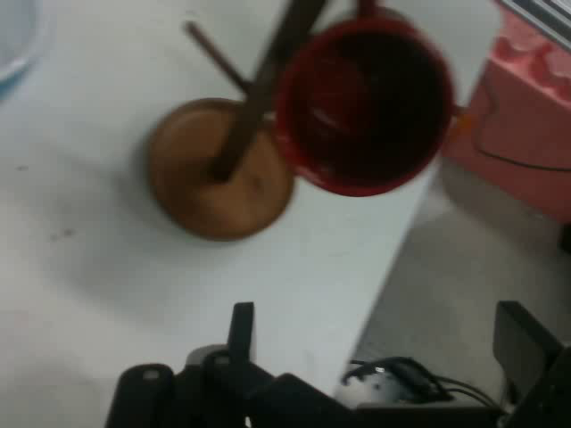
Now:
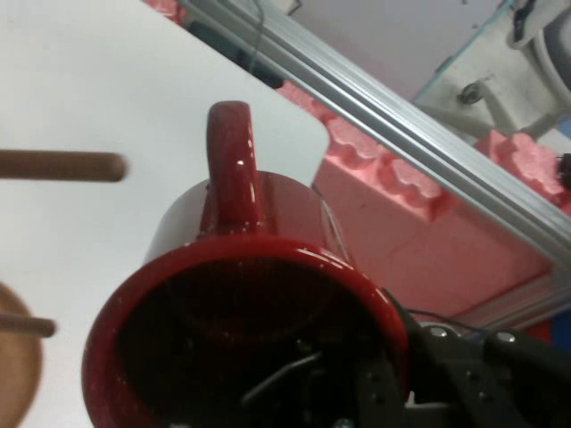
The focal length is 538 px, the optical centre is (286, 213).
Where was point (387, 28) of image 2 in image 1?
out of view
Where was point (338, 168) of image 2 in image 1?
[492, 63]
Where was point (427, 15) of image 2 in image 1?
out of view
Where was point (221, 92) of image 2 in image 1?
out of view
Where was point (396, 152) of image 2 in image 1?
[556, 40]
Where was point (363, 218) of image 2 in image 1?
[510, 113]
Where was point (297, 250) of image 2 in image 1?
moved
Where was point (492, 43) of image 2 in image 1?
out of view
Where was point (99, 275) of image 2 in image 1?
hidden
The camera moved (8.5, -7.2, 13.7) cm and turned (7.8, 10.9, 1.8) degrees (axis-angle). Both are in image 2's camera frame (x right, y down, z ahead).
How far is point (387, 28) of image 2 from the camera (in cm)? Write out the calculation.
Same point in image 1: out of view, so can't triangulate
Estimated depth ≈ 96.1 cm
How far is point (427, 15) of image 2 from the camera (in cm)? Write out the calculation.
Same point in image 1: out of view, so can't triangulate
Estimated depth ≈ 92.5 cm
